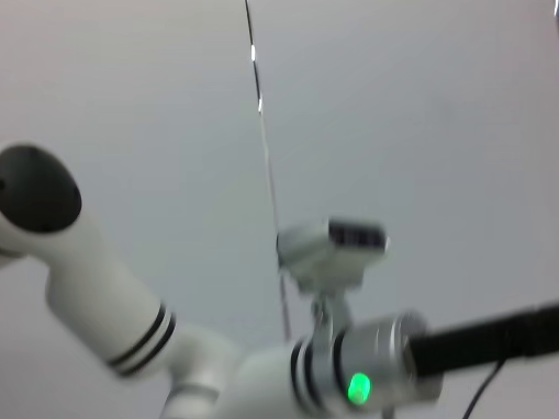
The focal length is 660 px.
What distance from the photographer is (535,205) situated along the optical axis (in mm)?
897

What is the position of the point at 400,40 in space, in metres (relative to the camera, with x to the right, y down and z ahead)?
(0.160, -0.225, 0.890)

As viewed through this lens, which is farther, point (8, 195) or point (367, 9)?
point (367, 9)

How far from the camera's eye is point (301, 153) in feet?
2.878

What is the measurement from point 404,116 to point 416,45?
0.313 feet

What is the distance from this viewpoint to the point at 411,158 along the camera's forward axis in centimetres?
88.9

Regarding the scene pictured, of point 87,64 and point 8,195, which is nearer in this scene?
point 8,195

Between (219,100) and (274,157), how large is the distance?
10.3cm

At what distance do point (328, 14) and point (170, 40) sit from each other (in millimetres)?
210

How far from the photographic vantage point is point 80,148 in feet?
2.797

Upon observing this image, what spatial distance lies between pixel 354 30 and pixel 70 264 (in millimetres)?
553

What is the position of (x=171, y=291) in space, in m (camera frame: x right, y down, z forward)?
(-0.139, 0.105, 0.854)

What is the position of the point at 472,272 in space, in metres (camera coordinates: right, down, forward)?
(0.259, 0.085, 0.890)

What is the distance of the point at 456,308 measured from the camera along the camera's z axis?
0.886m

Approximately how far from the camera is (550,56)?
2.942ft

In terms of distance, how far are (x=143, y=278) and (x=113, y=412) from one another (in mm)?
170

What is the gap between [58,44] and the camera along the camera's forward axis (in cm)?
86.2

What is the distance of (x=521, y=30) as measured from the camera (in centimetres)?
89.6

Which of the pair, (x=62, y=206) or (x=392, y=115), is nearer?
(x=62, y=206)

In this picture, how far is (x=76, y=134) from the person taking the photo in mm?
854

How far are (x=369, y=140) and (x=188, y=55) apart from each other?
0.263 metres
